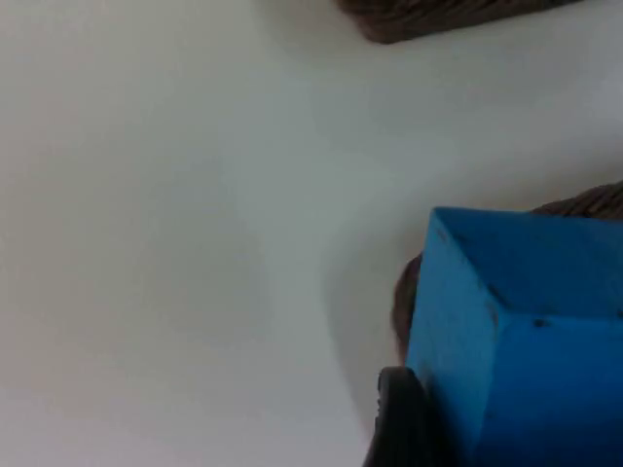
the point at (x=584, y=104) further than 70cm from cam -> No
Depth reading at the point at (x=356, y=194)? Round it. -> 34cm
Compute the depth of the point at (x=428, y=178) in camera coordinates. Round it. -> 34cm
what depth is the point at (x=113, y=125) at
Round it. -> 33cm
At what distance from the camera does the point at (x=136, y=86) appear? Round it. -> 33cm
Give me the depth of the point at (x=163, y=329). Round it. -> 31cm
